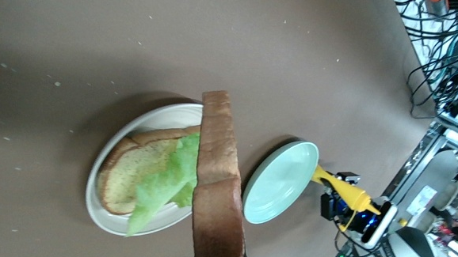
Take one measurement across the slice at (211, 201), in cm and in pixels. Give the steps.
Physical size ≈ 1.9 cm
Edges: (193, 203), (241, 200)
Size in pixels = √((241 − 193)² + (203 − 200)²) = 48 px
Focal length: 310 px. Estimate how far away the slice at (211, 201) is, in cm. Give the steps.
Depth = focal length × physical size ÷ size in pixels = 310 × 1.9 ÷ 48 = 12.3 cm
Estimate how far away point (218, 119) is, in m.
0.173
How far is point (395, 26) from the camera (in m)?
0.614
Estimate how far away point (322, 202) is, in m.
0.702
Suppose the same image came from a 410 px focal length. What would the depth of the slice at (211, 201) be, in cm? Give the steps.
Depth = focal length × physical size ÷ size in pixels = 410 × 1.9 ÷ 48 = 16.2 cm
